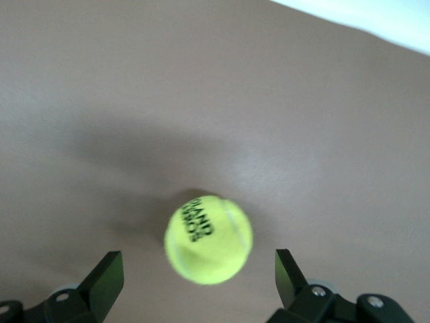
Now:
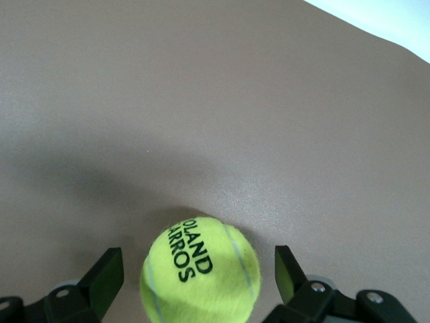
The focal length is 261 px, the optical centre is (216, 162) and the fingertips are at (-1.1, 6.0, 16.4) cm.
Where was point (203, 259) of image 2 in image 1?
[207, 225]
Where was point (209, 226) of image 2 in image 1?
[210, 202]
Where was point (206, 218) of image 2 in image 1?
[208, 196]
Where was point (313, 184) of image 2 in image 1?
[296, 157]
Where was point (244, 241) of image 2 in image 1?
[237, 210]
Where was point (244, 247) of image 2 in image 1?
[236, 214]
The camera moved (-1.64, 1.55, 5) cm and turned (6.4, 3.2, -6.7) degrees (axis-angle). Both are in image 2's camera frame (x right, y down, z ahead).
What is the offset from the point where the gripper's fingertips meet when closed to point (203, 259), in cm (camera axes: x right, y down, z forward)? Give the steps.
Match in image 1: (207, 225)
Lens distortion: small, but there's too little parallax to triangulate reliably
Depth: about 13.0 cm
Right of the camera = (x - centre x) * depth / focal length = (203 - 216) * 13.0 / 261 = -0.6 cm
Down from the camera = (y - centre y) * depth / focal length = (259 - 162) * 13.0 / 261 = 4.8 cm
Offset = (right, down, depth) - fingertips = (-0.6, 4.8, 13.0) - (-1.1, 6.0, 16.4) = (0.5, -1.2, -3.4) cm
Between the fingers? maybe
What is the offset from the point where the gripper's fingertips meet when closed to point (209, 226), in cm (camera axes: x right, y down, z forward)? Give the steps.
Match in image 1: (210, 202)
Lens distortion: small
Without the rotation = (210, 202) rotated by (-6.4, -3.2, 6.7) degrees = (189, 231)
Parallax in x = 189 - 209 = -20 px
Pixels from centre = 189 - 216 = -27 px
Depth = (focal length * move right - pixels from centre * move ahead) / parallax = (261 * (-1.64) - (-27) * 5) / (-20) = (-428.04 - (-135)) / (-20) = -293.04 / (-20) = 14.7 cm
Right of the camera = (x - centre x) * depth / focal length = (209 - 216) * 14.7 / 261 = -0.4 cm
Down from the camera = (y - centre y) * depth / focal length = (226 - 162) * 14.7 / 261 = 3.6 cm
Offset = (right, down, depth) - fingertips = (-0.4, 3.6, 14.7) - (-1.1, 6.0, 16.4) = (0.7, -2.4, -1.7) cm
Between the fingers? no
